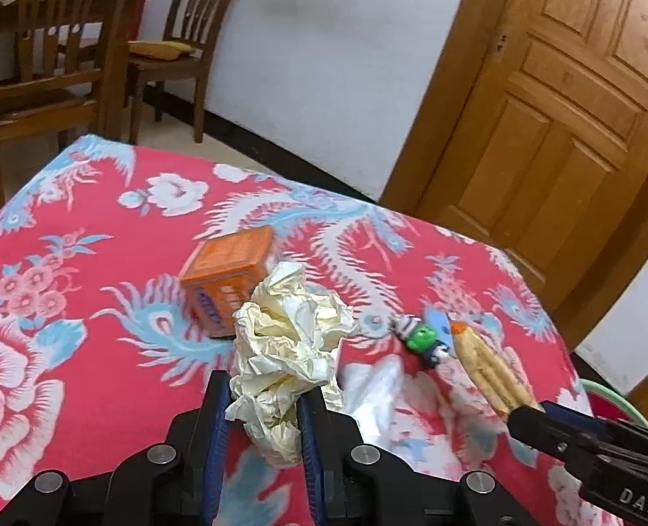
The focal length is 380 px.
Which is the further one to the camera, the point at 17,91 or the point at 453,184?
the point at 453,184

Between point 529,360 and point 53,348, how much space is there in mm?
385

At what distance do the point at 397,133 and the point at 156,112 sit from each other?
4.277 feet

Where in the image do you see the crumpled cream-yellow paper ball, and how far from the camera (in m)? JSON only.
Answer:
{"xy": [286, 348], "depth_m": 0.108}

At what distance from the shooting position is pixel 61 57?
671 mm

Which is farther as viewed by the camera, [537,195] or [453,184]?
[453,184]

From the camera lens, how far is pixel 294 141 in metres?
1.58

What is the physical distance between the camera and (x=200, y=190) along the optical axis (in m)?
0.34

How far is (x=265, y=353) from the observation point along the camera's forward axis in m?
0.11

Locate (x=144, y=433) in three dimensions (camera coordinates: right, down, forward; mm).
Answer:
(-86, 84, 156)

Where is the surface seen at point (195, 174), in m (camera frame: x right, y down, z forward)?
(-0.129, -0.092, 0.361)

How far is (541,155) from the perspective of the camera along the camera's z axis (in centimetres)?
127.1

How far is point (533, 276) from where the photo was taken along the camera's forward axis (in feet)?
4.69

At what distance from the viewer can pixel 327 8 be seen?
1.25 metres

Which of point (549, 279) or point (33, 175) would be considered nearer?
point (33, 175)

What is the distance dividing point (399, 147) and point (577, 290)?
3.040 ft

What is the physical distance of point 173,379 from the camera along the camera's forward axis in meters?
0.19

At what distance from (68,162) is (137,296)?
206 mm
